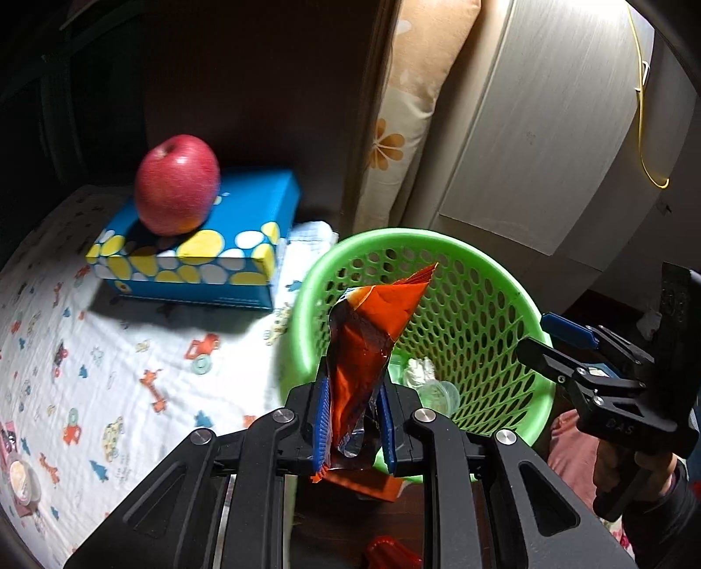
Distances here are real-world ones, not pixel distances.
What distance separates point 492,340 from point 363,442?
0.29 m

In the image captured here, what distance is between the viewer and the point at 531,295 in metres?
0.77

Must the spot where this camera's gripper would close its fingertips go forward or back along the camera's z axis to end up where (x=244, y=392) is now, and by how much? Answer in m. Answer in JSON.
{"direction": "forward", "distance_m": 0.084}

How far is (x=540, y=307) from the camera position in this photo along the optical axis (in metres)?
0.81

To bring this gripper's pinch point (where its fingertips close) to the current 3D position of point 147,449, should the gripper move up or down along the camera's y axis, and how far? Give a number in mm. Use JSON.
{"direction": "down", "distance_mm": 104}

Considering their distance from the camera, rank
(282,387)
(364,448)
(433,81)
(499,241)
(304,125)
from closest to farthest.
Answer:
(364,448) → (282,387) → (304,125) → (433,81) → (499,241)

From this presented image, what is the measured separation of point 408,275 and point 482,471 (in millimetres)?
295

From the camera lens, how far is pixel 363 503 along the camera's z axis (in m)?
0.60

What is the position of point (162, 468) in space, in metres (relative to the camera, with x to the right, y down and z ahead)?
(-0.050, 0.045, 0.048)

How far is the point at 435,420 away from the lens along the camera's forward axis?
2.86 inches

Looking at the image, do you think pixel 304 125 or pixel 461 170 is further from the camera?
pixel 461 170

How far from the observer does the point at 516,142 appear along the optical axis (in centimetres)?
39.4

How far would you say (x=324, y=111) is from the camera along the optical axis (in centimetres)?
23.8

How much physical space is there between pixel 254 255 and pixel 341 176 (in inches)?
6.53

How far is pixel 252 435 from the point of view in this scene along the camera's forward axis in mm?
66

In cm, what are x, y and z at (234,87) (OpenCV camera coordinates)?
(-12.9, -23.5, 21.2)

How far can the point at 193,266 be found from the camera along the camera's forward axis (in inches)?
7.89

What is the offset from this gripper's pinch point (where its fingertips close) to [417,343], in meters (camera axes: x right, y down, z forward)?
(0.112, 0.041, 0.303)

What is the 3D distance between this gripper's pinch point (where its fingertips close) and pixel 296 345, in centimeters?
7.6

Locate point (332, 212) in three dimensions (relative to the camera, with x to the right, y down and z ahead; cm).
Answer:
(-2.3, -11.3, 34.4)

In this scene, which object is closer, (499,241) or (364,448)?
(364,448)

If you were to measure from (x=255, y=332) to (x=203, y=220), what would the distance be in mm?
119

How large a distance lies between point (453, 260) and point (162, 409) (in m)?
0.36

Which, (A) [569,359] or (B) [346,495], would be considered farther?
(B) [346,495]

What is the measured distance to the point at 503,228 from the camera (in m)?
0.56

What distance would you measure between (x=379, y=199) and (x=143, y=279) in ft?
1.92

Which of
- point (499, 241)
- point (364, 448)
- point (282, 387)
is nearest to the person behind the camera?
point (364, 448)
